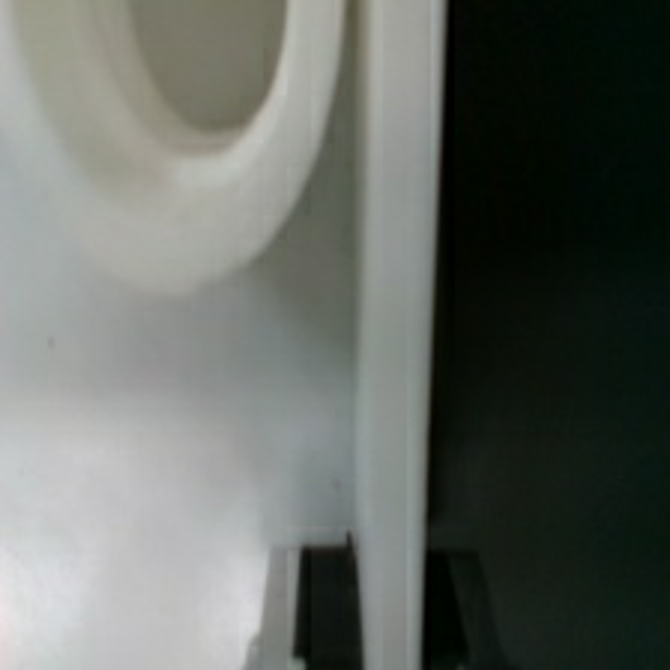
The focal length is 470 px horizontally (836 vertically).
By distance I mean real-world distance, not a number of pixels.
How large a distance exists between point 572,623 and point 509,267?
0.05m

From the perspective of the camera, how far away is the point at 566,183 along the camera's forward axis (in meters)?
0.09

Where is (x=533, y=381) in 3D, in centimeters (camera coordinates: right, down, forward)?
(3.8, 0.6, 9.3)

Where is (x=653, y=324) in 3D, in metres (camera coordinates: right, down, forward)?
(0.061, -0.001, 0.092)

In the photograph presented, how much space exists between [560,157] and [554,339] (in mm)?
20

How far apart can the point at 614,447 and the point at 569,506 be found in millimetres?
11

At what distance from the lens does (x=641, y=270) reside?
0.09 metres

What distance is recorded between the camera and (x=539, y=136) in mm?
84

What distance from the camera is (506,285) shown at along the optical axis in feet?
0.29

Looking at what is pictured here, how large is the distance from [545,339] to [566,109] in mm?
24

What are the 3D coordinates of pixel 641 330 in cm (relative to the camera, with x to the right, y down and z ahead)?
(5.9, 0.0, 9.2)

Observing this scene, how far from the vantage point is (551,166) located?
85 mm

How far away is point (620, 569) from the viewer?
0.339 ft

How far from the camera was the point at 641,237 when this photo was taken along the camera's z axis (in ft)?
0.29

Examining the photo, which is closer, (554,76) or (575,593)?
(554,76)

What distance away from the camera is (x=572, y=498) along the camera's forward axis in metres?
0.10

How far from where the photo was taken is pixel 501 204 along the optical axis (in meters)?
0.09

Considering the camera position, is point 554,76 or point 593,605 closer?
point 554,76

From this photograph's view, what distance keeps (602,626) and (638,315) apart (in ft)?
0.14
